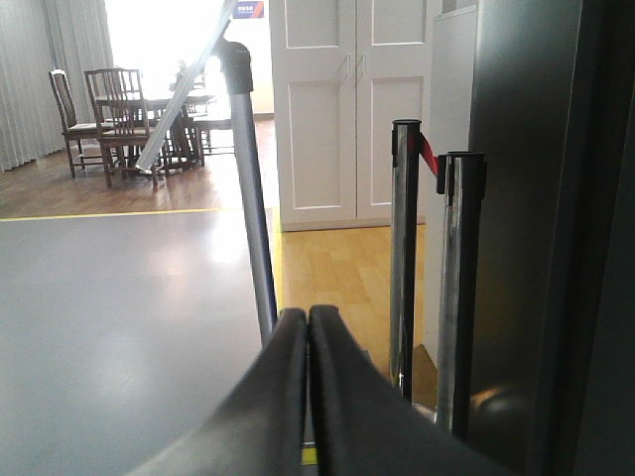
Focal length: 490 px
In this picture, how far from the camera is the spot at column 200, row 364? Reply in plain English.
The spot at column 200, row 364 sits about 173 cm away.

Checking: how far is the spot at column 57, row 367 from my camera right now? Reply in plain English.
It's about 178 cm away.

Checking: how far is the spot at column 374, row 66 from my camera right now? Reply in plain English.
The spot at column 374, row 66 sits about 246 cm away.

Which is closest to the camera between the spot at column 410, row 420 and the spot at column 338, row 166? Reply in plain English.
The spot at column 410, row 420 is the nearer one.

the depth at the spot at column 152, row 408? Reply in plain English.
154 cm or so.

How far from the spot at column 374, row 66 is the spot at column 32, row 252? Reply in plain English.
Around 218 cm.

